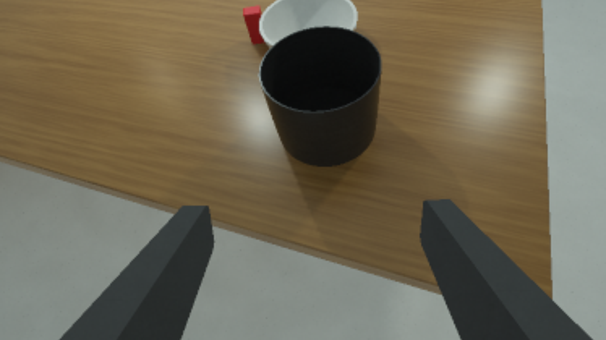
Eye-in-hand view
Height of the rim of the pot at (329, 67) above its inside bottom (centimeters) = 9.7
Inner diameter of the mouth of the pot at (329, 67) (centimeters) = 12.4
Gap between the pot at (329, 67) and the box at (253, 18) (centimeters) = 13.1
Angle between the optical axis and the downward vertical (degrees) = 31
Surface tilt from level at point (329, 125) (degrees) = 90
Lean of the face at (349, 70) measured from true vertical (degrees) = 1
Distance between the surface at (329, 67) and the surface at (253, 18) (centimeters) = 15.5
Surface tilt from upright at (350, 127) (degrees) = 1
